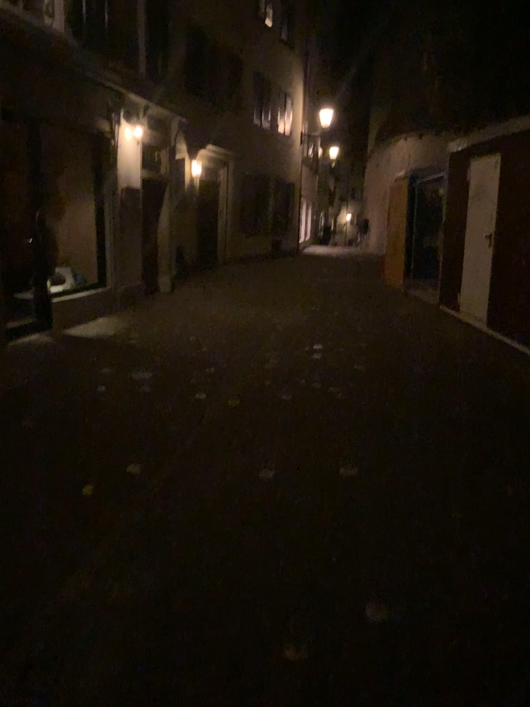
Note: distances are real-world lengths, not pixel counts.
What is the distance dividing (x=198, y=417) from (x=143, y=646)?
85.5 inches

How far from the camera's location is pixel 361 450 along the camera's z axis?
3.57 metres

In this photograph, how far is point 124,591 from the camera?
2289mm

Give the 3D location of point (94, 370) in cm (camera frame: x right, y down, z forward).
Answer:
(-142, 20, 492)

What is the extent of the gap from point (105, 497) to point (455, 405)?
262 cm

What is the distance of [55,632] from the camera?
81.8 inches

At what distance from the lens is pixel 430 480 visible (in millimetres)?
3172

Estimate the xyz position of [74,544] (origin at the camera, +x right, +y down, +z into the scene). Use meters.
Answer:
(-0.83, 0.87, 2.58)

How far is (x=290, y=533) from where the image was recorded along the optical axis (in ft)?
8.77

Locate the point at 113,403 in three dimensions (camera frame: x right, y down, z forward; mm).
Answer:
(-1084, 413, 4238)

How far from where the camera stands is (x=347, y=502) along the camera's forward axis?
2.94 meters

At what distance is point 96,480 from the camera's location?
123 inches

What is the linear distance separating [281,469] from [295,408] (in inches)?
40.3

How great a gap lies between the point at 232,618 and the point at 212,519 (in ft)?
2.24

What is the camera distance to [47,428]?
3.72 m

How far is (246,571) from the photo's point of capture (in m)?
2.41
